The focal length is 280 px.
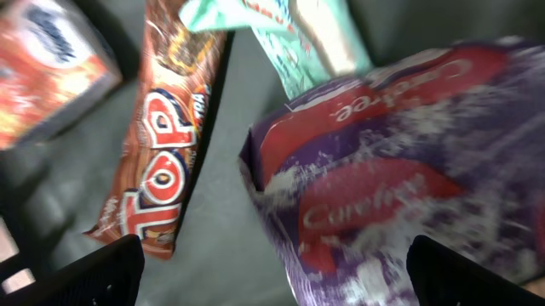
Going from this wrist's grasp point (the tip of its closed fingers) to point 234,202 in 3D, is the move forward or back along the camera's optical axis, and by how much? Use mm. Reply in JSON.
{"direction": "forward", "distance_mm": 84}

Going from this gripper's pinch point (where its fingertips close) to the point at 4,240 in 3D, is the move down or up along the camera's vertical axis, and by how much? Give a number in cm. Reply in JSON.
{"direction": "down", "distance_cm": 2.2}

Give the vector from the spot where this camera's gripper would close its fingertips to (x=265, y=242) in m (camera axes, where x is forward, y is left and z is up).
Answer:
(0.089, 0.005, -0.026)

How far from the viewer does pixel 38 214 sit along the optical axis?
18.0 centimetres

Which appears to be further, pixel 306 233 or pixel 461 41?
pixel 461 41

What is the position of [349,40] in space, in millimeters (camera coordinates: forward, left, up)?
(143, -39, 59)

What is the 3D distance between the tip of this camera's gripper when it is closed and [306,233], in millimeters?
14

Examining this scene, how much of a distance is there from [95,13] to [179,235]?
5.62 inches

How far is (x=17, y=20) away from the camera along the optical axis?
0.433 ft

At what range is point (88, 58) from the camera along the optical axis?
0.455ft

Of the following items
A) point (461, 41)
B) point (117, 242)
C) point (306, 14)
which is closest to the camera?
point (117, 242)

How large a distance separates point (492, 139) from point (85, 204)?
0.713ft

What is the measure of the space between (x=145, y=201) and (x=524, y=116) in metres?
0.173

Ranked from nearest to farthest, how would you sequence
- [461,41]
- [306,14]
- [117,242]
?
1. [117,242]
2. [306,14]
3. [461,41]

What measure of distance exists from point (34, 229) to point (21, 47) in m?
0.119

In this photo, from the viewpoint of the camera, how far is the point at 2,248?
0.172m

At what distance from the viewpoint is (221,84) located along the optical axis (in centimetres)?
16.8

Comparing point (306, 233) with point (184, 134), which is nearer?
point (306, 233)

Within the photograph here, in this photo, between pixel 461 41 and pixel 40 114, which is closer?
pixel 40 114

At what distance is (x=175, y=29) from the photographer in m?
0.142

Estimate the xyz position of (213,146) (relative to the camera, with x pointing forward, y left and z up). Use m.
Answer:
(0.174, 0.039, 0.004)

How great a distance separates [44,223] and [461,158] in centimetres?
23.5

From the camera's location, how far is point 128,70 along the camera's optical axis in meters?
0.166

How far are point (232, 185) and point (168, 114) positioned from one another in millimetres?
59

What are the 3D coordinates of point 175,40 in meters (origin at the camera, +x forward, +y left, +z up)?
(0.143, 0.051, 0.059)

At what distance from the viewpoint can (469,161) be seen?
0.087m

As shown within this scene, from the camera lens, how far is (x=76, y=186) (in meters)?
0.178
